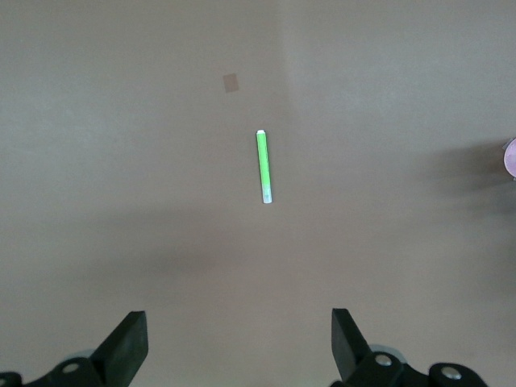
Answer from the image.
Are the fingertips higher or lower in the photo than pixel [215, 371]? In the photo, the fingertips appear higher than pixel [215, 371].
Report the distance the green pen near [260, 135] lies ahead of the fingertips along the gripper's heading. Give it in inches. About 16.0 inches, forward only.
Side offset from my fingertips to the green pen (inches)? Roughly 0.4 inches right for the green pen.
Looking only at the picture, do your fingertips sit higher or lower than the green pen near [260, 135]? In the picture, the fingertips appear lower than the green pen near [260, 135].
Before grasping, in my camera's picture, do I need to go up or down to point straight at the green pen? Up, in the image.
